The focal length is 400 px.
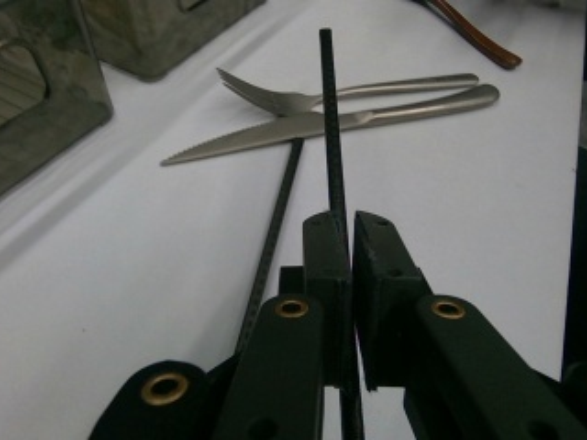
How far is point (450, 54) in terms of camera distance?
31.1cm

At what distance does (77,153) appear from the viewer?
21.7 cm

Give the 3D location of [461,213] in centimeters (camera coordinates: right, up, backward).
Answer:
(9.2, 0.3, -21.4)

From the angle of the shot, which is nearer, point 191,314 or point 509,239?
point 191,314

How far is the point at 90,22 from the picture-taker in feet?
0.786

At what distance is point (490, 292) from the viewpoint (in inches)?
7.33

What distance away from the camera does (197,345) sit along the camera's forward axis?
0.161m

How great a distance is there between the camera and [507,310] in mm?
181

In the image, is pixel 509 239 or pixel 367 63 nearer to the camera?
pixel 509 239

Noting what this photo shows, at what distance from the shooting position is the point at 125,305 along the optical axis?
0.555ft

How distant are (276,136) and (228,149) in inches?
1.15

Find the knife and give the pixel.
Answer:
(318, 127)

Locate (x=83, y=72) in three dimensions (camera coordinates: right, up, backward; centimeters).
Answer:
(-10.6, 7.5, -20.3)

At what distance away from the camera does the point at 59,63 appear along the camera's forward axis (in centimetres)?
18.9

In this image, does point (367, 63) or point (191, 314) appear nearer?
point (191, 314)

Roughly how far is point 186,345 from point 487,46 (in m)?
0.310

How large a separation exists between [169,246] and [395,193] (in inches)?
4.79

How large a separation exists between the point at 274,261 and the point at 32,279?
0.104 metres
